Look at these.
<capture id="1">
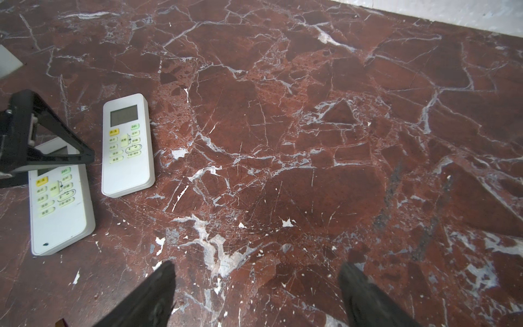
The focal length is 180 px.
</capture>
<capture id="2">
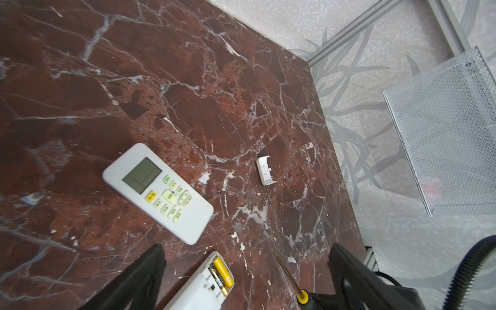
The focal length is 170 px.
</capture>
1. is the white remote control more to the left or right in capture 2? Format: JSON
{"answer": "left"}
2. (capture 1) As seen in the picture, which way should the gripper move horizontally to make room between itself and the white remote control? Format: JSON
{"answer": "right"}
